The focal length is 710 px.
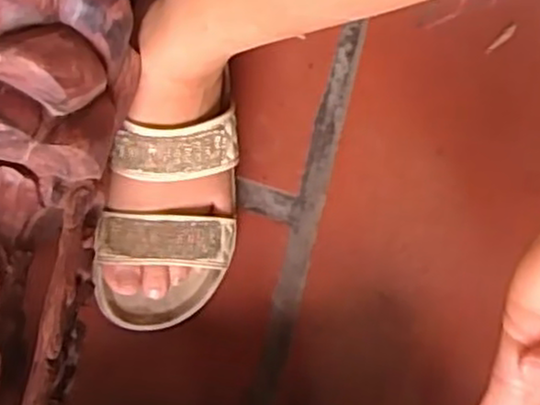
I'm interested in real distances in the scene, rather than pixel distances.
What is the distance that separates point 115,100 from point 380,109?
230 millimetres

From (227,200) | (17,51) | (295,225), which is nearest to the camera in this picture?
(17,51)

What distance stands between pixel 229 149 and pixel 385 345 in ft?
0.565

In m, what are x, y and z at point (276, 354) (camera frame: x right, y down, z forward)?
(0.000, 0.100, 0.508)

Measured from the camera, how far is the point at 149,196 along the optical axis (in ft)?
1.454

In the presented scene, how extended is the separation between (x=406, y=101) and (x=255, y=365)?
0.221 meters

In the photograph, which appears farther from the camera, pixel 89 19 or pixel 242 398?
pixel 242 398

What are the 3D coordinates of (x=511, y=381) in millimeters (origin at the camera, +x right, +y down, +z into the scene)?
(96, 73, 347)

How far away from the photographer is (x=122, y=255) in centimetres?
44.3

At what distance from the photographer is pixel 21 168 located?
0.363 m

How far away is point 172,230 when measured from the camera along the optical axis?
45.0cm

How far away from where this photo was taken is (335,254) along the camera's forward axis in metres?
0.534

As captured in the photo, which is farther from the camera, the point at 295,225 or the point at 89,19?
the point at 295,225

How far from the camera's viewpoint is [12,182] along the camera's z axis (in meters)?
0.361

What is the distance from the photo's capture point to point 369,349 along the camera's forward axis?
0.520 m

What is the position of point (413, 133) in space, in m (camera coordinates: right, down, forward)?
(0.098, -0.052, 0.558)

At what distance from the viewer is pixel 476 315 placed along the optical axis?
53.2 cm

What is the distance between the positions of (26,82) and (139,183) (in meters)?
0.121

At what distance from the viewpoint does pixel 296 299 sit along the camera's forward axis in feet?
1.694

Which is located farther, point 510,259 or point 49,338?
point 510,259

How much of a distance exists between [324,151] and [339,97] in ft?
0.141

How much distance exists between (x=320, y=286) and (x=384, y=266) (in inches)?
1.84

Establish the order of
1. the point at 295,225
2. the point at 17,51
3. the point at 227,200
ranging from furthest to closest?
1. the point at 295,225
2. the point at 227,200
3. the point at 17,51
